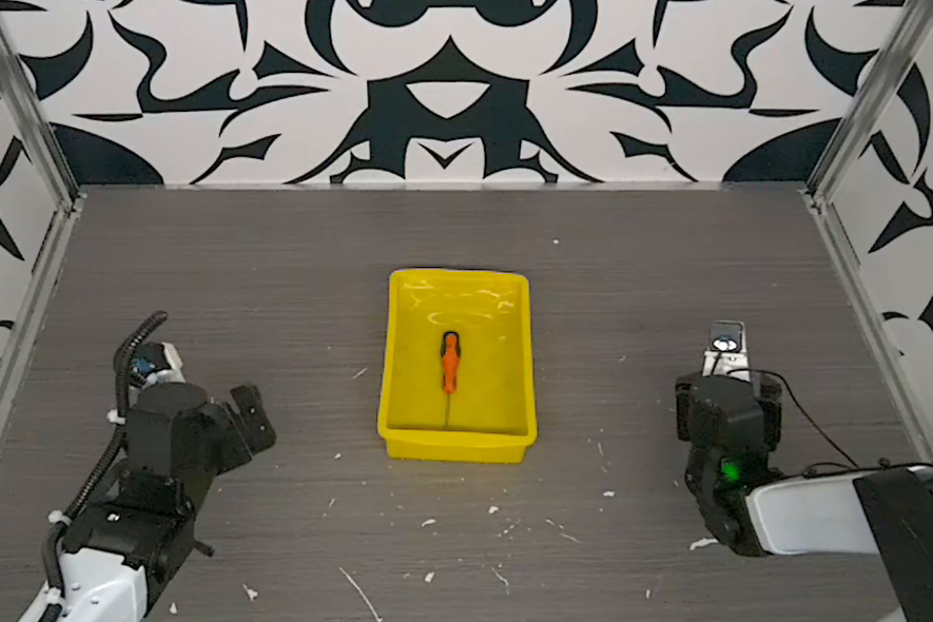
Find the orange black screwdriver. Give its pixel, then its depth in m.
(451, 345), 1.026 m
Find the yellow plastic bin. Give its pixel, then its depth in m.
(488, 415), 0.991 m
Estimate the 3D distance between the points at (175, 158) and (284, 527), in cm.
62.1
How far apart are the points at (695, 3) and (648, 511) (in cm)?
64.9
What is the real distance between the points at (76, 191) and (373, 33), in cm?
55.5
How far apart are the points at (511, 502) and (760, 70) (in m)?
0.693
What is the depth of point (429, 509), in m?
0.911
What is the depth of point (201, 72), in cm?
112.8
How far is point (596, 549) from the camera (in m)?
0.884
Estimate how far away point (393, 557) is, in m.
0.880
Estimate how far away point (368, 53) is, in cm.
110.4
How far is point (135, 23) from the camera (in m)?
1.057
